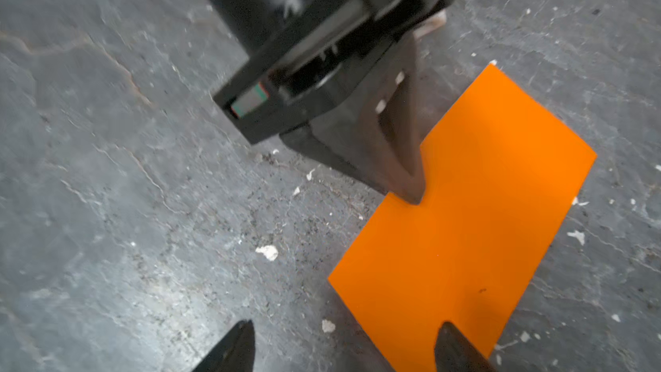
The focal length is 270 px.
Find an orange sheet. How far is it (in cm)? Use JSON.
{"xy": [443, 260], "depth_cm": 16.2}
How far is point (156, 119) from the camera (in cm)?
18.2
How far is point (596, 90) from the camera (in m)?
0.213
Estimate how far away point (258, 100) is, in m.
0.107
